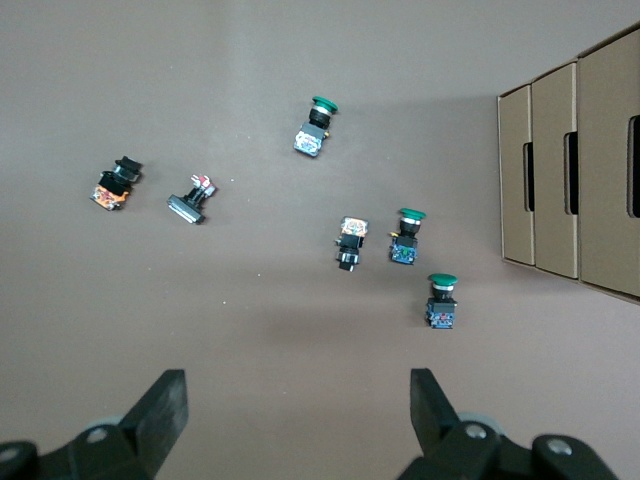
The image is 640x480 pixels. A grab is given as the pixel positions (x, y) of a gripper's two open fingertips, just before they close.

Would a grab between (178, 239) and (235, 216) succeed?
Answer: No

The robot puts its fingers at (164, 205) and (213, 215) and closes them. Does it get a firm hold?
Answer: Yes

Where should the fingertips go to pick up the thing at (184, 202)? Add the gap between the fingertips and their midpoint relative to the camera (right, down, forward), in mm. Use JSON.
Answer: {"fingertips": [[162, 192], [219, 214]], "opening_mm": 86, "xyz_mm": [-189, -55, 555]}

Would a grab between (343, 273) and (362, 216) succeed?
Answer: Yes

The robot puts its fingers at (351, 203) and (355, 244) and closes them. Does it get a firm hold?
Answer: No

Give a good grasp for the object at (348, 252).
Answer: [[332, 241], [368, 247]]

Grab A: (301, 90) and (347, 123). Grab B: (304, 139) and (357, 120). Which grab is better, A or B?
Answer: A

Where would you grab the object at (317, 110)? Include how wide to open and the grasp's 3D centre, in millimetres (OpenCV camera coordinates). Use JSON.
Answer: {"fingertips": [[298, 120], [333, 137]], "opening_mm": 56, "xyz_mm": [-10, -161, 550]}

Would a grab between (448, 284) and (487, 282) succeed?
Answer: No

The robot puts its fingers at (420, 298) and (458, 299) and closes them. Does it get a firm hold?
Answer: Yes

